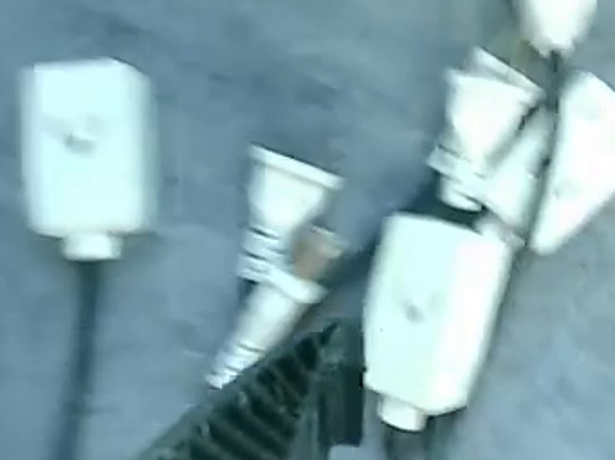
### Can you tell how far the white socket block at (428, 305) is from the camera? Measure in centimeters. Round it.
I'd estimate 22 cm.

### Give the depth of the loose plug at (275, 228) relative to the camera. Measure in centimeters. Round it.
Estimated at 24 cm.

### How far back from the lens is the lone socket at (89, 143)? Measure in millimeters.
Its depth is about 242 mm.

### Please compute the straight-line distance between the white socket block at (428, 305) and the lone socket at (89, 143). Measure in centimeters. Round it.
Close to 11 cm.

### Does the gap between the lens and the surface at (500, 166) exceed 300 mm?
no

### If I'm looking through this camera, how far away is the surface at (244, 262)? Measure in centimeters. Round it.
That's 25 cm.

